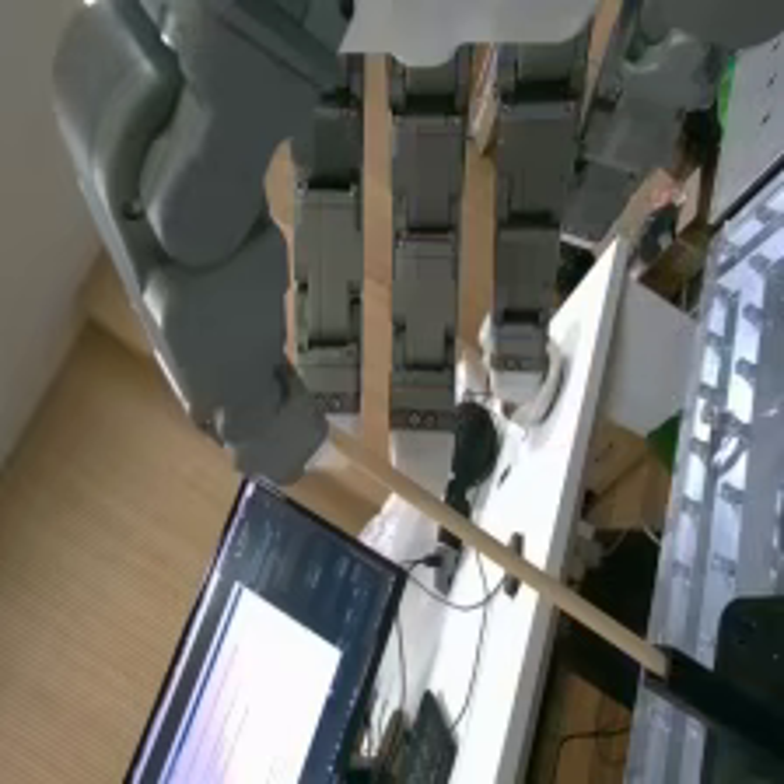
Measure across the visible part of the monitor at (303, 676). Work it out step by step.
Real size ~ 32.0 cm
Edges: (188, 630), (367, 702)
Size in the image = sqrt((367 - 188)**2 + (702 - 630)**2) = 193 px
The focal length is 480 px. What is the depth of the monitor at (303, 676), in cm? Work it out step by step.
Distance from the camera = focal length * real size / size in the image = 480 * 32.0 / 193 = 79.6 cm
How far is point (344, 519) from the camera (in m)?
2.51
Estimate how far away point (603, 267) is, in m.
0.66
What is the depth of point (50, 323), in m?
2.22
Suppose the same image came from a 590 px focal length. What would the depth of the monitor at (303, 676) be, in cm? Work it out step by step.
Distance from the camera = focal length * real size / size in the image = 590 * 32.0 / 193 = 97.8 cm
